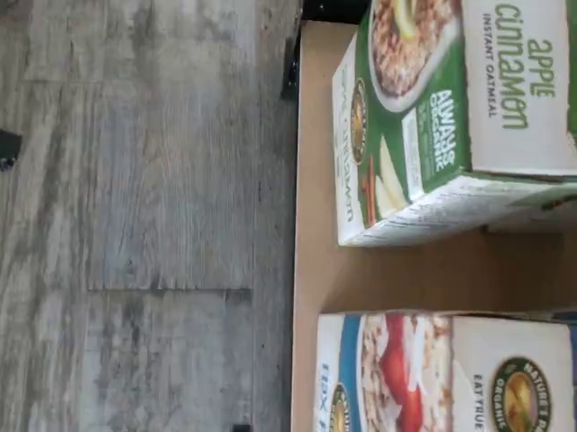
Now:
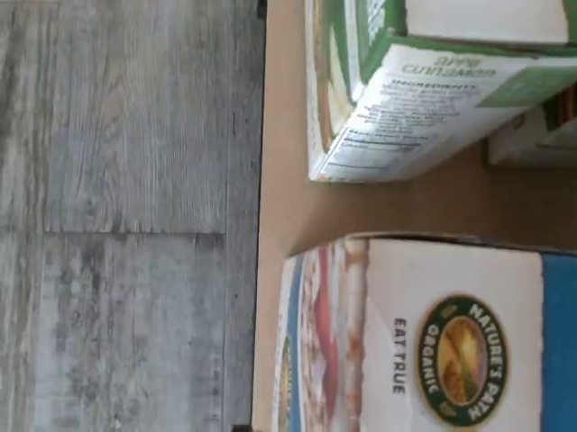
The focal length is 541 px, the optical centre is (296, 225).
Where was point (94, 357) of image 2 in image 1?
[133, 406]
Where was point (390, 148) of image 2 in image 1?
[423, 228]
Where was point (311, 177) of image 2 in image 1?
[340, 243]
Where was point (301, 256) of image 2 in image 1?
[352, 316]
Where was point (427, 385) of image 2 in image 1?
[498, 422]
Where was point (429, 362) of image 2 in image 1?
[499, 405]
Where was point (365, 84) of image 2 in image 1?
[426, 192]
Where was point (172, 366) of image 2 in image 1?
[205, 413]
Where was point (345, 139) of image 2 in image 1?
[390, 221]
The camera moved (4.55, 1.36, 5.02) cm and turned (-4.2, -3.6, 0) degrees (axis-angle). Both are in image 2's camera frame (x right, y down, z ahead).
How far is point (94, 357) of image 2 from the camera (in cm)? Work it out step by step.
Match in image 1: (133, 406)
Lens distortion: small
Without the rotation = (133, 406) rotated by (4.2, 3.6, 0) degrees = (172, 360)
Shift in x = 172 - 94 = 78 px
Pixels from centre = 172 - 296 = -124 px
Depth = (focal length · move right - pixels from centre · move ahead) / shift = (541 · 4.55 - (-124) · 5.02) / 78 = (2461.55 - (-622.48)) / 78 = 3084.03 / 78 = 39.5 cm
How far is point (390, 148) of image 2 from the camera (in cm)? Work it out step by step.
Match in image 1: (423, 228)
Lens distortion: small
Without the rotation = (423, 228) rotated by (4.2, 3.6, 0) degrees = (460, 188)
Shift in x = 460 - 390 = 70 px
Pixels from centre = 460 - 296 = 164 px
Depth = (focal length · move right - pixels from centre · move ahead) / shift = (541 · 4.55 - 164 · 5.02) / 70 = (2461.55 - 823.28) / 70 = 1638.27 / 70 = 23.4 cm
